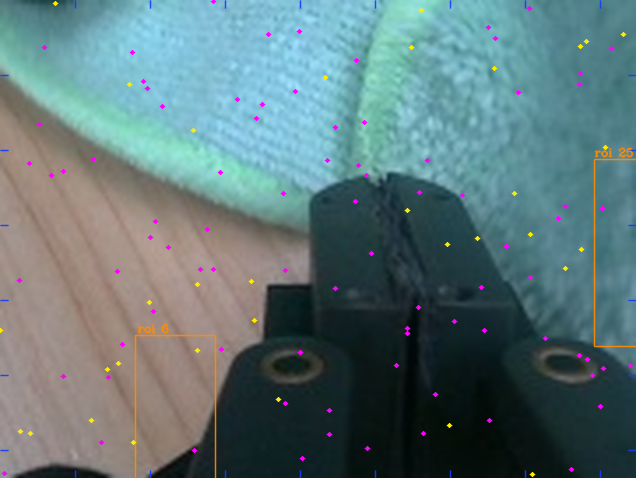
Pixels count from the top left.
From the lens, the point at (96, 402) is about 0.112 m away.
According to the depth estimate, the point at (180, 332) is 0.115 m from the camera.
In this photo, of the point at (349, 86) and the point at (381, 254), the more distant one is the point at (349, 86).
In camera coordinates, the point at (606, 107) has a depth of 0.086 m.
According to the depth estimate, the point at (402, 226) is 0.088 m from the camera.
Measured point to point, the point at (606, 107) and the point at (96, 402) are 0.079 m apart.
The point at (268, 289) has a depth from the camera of 0.087 m.
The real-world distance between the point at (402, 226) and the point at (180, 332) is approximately 0.043 m.
